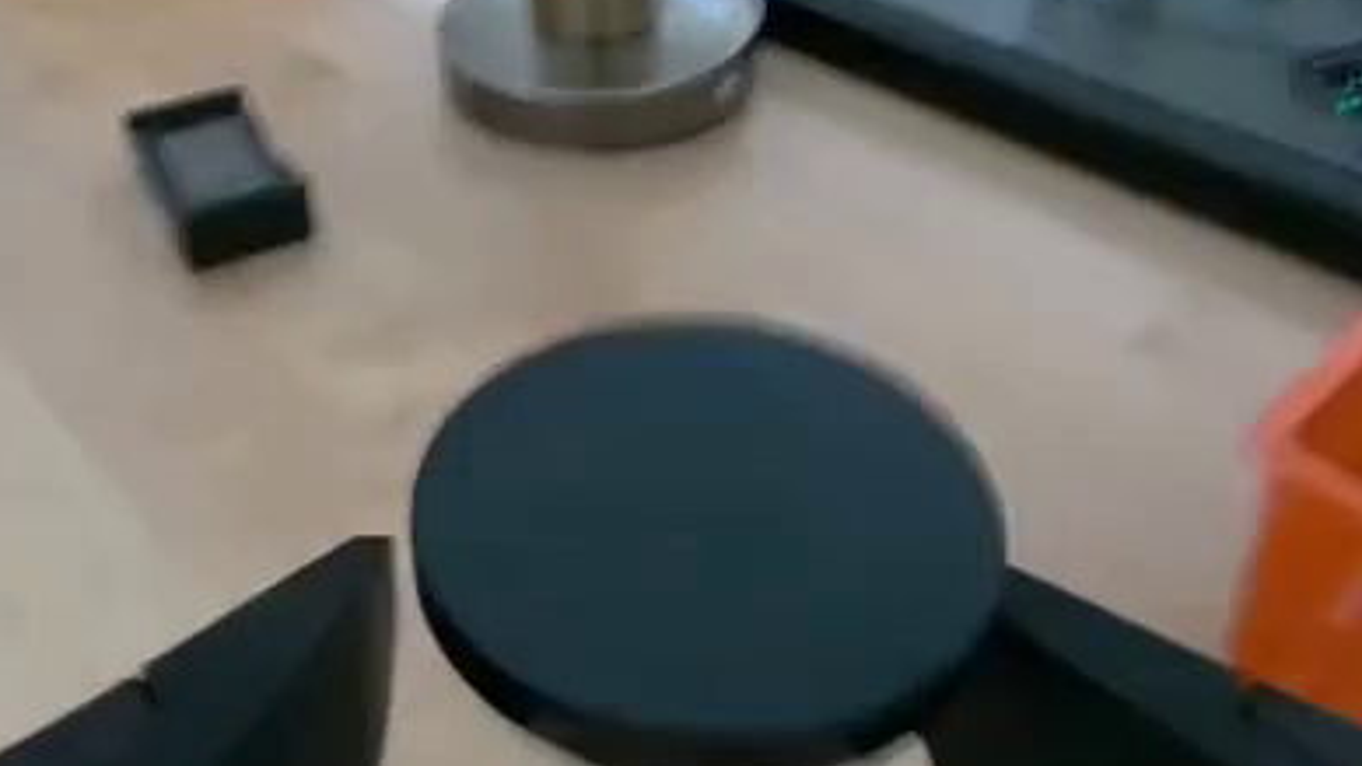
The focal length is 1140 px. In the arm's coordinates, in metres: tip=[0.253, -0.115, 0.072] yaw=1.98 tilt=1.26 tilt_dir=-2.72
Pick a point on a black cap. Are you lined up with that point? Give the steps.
Black cap: at (702, 540)
Spot straight below the gripper: (643, 579)
Error right in the image ≈ 0.003 m
Error up in the image ≈ -0.016 m (as if seen from straight overhead; perspective puts the point's pixel above the landing spot)
Image right, in the arm's axes = (cos(yaw), sin(yaw)) = (cos(1.98), sin(1.98)) = (-0.398, 0.917)
Image up, in the arm's axes = (-sin(yaw), cos(yaw)) = (-0.917, -0.398)
Move = error right * image right + error up * image up = 0.003 * (-0.398, 0.917) + (-0.016) * (-0.917, -0.398) = (0.013, 0.009) m
Goal = tip + move = (0.253, -0.115) + (0.013, 0.009) = (0.266, -0.106) m
Length of the move = sqrt(0.013^2 + 0.009^2) = 0.016 m
Lined up (within 0.02 m)? 0.016 < 0.02, so yes
